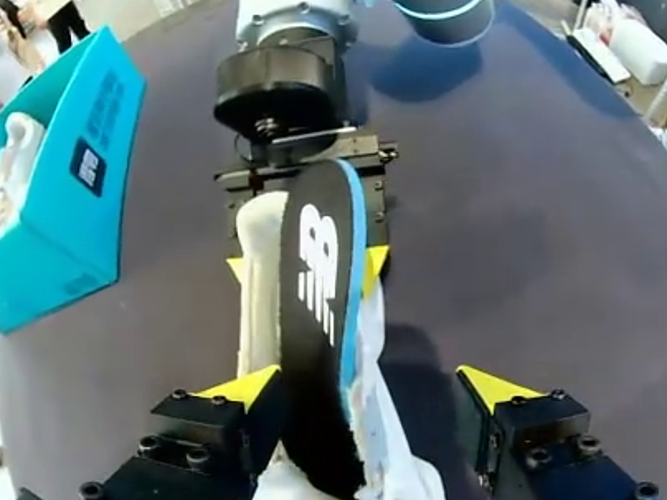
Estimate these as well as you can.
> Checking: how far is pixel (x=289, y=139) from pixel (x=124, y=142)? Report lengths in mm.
316
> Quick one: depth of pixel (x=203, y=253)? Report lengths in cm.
31.6
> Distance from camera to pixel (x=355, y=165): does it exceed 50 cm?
No.
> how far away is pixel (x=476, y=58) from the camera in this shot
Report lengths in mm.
368
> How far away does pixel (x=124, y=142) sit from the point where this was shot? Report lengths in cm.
39.5
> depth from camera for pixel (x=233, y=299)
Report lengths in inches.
11.5
